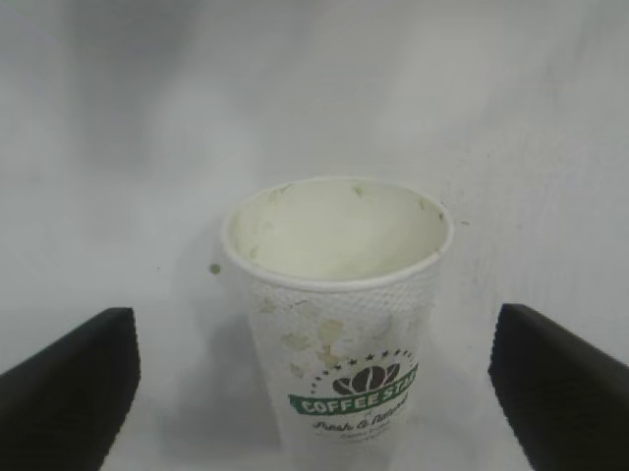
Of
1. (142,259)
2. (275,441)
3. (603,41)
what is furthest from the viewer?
(275,441)

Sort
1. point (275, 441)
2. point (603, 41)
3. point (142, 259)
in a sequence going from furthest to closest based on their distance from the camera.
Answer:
point (275, 441) > point (142, 259) > point (603, 41)

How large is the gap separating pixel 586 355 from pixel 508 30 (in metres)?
0.169

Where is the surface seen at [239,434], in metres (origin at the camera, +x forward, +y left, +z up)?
(0.328, 0.052, -0.137)

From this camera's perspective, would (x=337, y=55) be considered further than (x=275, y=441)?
No

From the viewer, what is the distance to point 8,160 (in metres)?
0.250

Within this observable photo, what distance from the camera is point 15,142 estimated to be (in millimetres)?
246

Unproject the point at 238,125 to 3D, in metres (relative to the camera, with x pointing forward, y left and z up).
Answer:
(0.238, 0.039, 0.045)

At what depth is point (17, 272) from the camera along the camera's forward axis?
0.898 feet

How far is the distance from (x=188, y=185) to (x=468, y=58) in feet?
0.470

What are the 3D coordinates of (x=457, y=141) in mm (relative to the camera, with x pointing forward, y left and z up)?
(239, -64, 38)

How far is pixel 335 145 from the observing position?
0.241m

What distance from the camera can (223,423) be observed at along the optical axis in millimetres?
324

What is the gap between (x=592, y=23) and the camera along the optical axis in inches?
8.61

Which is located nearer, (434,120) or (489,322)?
(434,120)

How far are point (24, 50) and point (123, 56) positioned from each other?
0.044 m

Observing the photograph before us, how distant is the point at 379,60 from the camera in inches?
8.82

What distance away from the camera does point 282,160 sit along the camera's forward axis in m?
0.244

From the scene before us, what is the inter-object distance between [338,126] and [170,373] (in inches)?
6.99

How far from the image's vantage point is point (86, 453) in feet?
0.324

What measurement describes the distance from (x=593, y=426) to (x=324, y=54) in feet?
0.595

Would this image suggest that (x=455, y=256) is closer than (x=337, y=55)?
No

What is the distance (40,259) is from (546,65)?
267 millimetres
